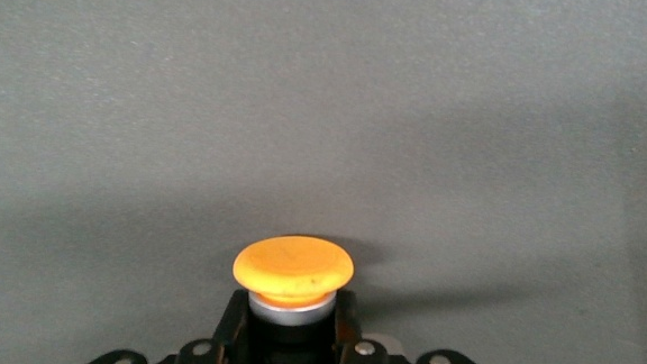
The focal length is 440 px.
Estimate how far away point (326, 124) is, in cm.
15.8
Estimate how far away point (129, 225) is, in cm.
16.9
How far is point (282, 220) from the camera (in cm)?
16.5
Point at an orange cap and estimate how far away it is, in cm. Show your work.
Pixel: (293, 271)
Endpoints: (234, 277), (354, 266)
Size in pixels = √((354 − 234)² + (277 − 266)²) = 121 px
Physical size ≈ 4.0 cm
Depth = focal length × physical size ÷ size in pixels = 440 × 4.0 ÷ 121 = 14.5 cm
